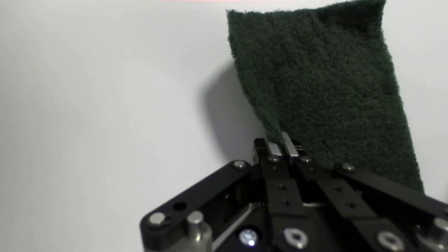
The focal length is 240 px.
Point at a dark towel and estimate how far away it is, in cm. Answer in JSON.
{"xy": [330, 84], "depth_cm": 16.6}
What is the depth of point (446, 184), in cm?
17.5
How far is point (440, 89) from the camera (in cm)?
17.4
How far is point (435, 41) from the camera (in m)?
0.174
